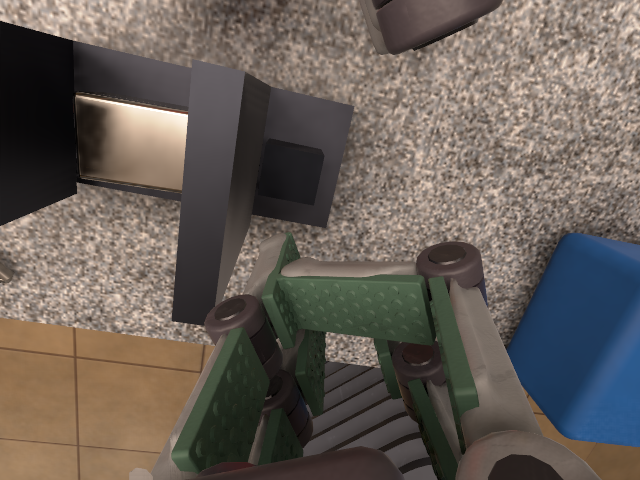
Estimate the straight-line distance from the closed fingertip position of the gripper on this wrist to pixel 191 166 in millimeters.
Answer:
82

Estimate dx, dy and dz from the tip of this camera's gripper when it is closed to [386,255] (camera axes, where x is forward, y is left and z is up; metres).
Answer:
(0.248, -0.066, 0.006)

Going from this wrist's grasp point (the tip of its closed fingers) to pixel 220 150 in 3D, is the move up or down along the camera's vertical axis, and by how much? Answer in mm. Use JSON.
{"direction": "up", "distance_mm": 60}

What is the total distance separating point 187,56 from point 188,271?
0.22 meters

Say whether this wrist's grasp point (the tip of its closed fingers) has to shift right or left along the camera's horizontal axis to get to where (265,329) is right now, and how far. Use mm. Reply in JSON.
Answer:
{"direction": "left", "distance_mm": 21}

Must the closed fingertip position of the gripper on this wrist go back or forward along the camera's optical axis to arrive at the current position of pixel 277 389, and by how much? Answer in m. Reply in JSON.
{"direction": "back", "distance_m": 0.027}

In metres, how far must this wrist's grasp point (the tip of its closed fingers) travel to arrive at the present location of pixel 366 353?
0.32

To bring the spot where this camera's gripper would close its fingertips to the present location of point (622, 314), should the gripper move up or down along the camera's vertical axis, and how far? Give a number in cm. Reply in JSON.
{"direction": "down", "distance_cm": 4.0}

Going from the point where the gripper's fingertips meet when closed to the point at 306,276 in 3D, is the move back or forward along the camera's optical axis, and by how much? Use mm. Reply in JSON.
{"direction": "back", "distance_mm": 30}

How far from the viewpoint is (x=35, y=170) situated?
0.827ft

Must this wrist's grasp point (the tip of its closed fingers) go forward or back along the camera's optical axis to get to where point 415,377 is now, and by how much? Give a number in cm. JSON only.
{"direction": "back", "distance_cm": 3.6}

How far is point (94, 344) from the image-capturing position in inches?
50.43

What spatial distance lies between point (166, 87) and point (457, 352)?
0.984 ft

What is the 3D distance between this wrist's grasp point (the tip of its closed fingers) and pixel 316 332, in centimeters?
1.6

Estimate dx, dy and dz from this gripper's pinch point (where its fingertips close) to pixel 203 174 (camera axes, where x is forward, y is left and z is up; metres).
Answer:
(0.018, 0.055, 0.051)

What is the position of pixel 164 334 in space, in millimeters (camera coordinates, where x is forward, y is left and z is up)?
(401, 175, -106)

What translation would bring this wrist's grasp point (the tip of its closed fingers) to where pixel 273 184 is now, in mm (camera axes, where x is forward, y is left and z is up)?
(142, 42, 66)

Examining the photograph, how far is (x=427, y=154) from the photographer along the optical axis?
34.6cm

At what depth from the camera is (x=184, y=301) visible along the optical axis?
0.571 feet

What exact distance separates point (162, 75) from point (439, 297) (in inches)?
11.38
